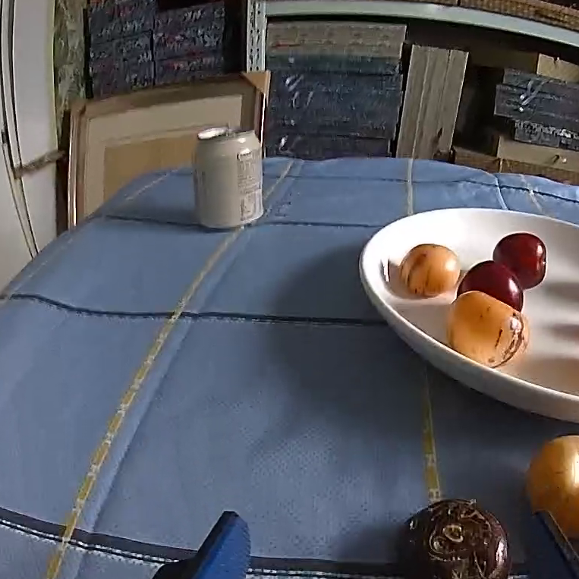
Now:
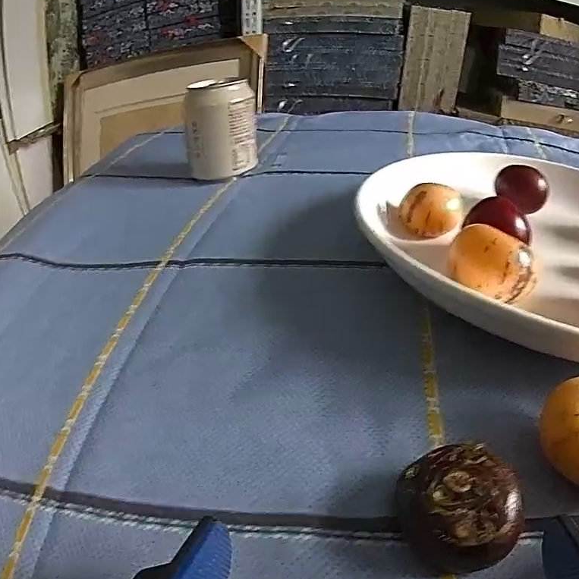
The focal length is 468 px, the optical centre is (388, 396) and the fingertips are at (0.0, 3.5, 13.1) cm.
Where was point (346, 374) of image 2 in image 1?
[351, 432]
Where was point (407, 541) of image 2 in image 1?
out of view
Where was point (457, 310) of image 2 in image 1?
[453, 373]
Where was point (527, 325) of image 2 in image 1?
[517, 389]
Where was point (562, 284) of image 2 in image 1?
[552, 343]
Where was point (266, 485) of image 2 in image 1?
[281, 533]
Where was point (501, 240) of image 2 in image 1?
[496, 307]
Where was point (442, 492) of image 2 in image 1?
[440, 542]
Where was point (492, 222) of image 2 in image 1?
[488, 289]
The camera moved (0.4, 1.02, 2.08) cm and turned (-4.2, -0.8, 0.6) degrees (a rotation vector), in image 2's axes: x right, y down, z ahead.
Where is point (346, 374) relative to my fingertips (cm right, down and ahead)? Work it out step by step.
Match in image 1: (351, 432)
Lens distortion: small
Without the rotation = (351, 432) rotated by (4.2, 0.8, -0.6) degrees = (358, 398)
Shift in y = 398 - 374 = 24 px
Pixels from centre = 398 - 396 = 2 px
Depth = (focal length × move down - pixels from centre × move ahead) / shift = (468 × 1.02 - 2 × 2.08) / 24 = (477.36 - 4.16) / 24 = 473.2 / 24 = 19.7 cm
Right of the camera = (x - centre x) × depth / focal length = (346 - 388) × 19.7 / 468 = -1.8 cm
Down from the camera = (y - centre y) × depth / focal length = (374 - 396) × 19.7 / 468 = -0.9 cm
From the fingertips = (right, down, depth) - fingertips = (-1.8, -0.9, 19.7) - (0.0, 3.5, 13.1) = (-1.8, -4.4, 6.6) cm
Between the fingers? no
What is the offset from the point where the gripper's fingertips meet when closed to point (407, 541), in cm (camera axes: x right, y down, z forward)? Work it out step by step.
Match in image 1: out of view, so can't triangulate
Depth ≈ 14.2 cm
Right of the camera = (x - centre x) × depth / focal length = (407 - 388) × 14.2 / 468 = 0.6 cm
Down from the camera = (y - centre y) × depth / focal length = (541 - 396) × 14.2 / 468 = 4.4 cm
From the fingertips = (right, down, depth) - fingertips = (0.6, 4.4, 14.2) - (0.0, 3.5, 13.1) = (0.6, 0.9, 1.1) cm
Between the fingers? maybe
